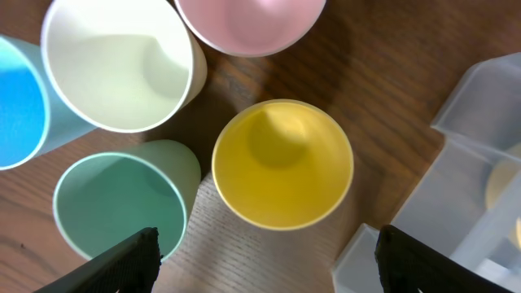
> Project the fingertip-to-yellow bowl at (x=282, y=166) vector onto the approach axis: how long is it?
12.8 cm
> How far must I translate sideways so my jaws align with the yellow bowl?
right 1.8 cm
